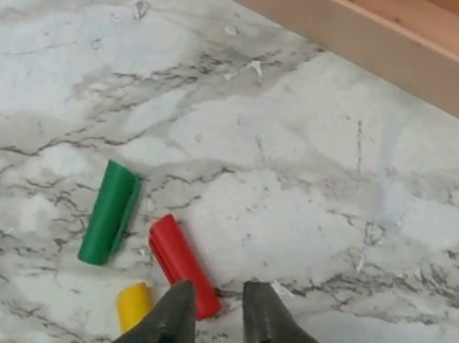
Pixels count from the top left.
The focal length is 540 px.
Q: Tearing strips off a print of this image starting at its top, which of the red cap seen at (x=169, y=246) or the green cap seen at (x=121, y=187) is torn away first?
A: the green cap
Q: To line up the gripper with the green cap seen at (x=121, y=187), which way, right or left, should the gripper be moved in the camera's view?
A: left
